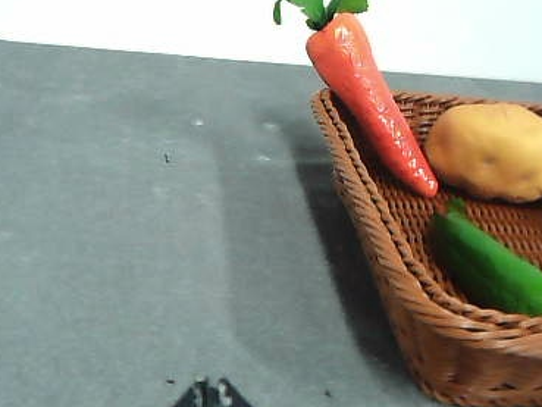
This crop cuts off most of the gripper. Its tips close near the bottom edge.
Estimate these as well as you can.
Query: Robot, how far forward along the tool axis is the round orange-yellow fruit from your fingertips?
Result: 32.5 cm
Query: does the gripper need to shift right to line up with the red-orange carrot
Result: yes
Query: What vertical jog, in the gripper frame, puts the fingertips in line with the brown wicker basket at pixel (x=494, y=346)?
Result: down by 4.5 cm
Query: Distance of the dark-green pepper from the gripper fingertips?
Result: 25.1 cm
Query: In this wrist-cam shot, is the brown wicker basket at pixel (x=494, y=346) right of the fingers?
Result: yes
